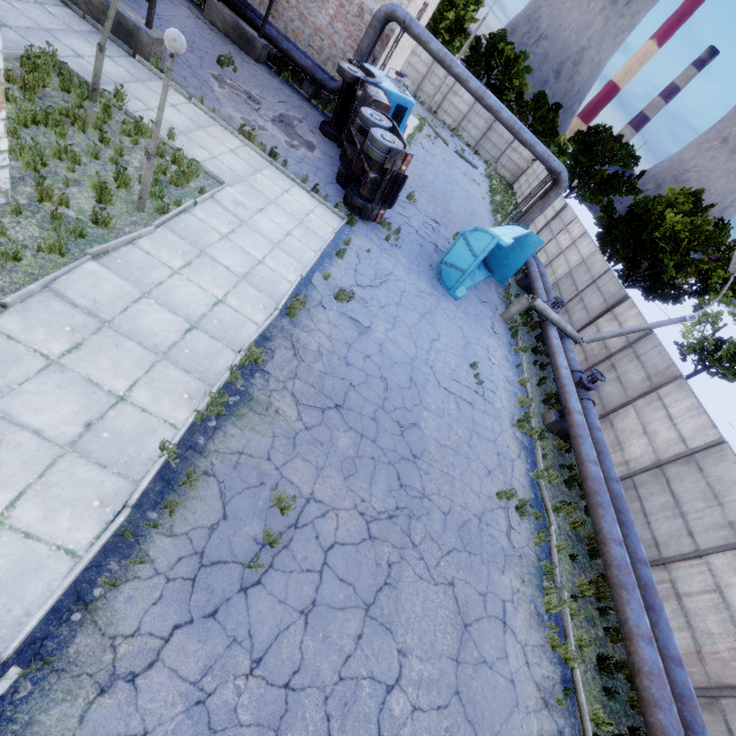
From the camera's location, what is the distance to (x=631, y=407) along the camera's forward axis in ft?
46.1

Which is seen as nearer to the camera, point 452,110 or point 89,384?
point 89,384

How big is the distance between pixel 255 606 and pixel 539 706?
572cm

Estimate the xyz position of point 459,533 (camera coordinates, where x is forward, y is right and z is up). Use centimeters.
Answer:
(798, 198, -358)

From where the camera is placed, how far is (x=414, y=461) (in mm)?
8430

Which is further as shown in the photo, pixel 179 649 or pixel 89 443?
pixel 89 443

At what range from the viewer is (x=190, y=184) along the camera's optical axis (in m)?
9.51

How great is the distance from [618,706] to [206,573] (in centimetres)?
908

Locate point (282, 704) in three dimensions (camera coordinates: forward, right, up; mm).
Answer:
(4652, -1083, -4253)

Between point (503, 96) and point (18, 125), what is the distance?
49.9 m

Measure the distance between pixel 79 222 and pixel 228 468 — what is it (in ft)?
18.1

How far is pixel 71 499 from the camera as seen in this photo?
4617mm

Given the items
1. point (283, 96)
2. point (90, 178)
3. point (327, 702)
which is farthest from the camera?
point (283, 96)

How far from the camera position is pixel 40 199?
21.9ft

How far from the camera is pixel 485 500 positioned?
9070 millimetres

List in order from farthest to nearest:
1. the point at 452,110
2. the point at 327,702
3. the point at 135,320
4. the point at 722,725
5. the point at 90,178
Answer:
the point at 452,110 > the point at 722,725 > the point at 90,178 > the point at 135,320 > the point at 327,702

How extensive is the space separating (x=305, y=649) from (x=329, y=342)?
6053 millimetres

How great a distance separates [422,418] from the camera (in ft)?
31.2

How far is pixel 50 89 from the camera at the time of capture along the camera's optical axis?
28.1ft

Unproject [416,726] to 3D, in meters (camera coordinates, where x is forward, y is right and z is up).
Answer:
(5.38, 0.71, -5.24)

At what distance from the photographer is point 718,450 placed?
10.9m

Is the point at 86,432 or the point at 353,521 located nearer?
the point at 86,432

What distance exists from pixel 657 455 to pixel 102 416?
50.3 ft
